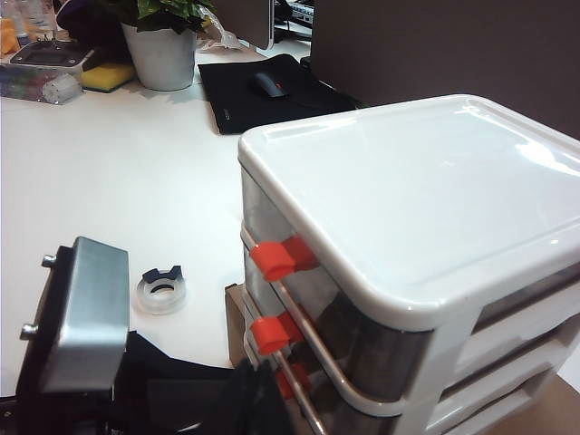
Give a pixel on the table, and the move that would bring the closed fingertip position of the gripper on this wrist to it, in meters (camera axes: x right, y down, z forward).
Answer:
(118, 181), offset (-0.250, -0.088, 0.511)

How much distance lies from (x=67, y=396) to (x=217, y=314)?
0.935 feet

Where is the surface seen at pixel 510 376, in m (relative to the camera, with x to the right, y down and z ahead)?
(0.108, 0.080, 0.207)

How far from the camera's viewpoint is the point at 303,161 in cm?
18.0

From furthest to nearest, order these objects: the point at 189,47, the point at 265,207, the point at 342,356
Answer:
the point at 189,47, the point at 265,207, the point at 342,356

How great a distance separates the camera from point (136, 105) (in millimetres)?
825

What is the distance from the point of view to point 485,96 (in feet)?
2.018

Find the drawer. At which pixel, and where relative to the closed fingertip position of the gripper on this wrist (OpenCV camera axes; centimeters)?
(409, 218), offset (5.1, -3.6, 5.7)

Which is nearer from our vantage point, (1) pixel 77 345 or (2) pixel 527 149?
(1) pixel 77 345

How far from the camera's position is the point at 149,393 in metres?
0.216

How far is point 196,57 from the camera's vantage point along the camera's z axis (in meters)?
1.064

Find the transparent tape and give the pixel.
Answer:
[161,291]

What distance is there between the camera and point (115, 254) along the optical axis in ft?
0.533

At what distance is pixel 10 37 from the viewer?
947mm

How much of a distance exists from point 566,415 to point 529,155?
0.573 feet

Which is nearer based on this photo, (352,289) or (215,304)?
(352,289)

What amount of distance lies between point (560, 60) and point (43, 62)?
2.997 feet

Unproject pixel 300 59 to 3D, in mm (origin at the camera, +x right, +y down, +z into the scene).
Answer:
(14, -415, 1094)

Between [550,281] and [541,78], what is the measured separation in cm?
46.9

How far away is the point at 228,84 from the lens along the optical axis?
0.879 m
